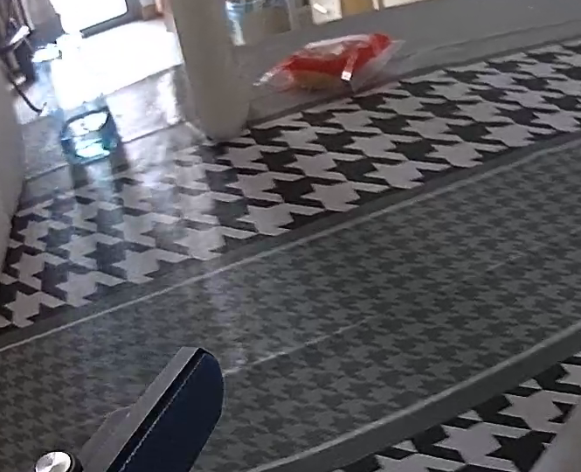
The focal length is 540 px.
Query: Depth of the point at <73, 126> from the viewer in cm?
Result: 35
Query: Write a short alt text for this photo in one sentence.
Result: A tilted view of a patterned surface with a clear bottle and a red and clear plastic package near its far edge.
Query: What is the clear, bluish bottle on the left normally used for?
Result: It is normally used for holding liquid.
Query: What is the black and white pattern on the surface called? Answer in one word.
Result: Houndstooth
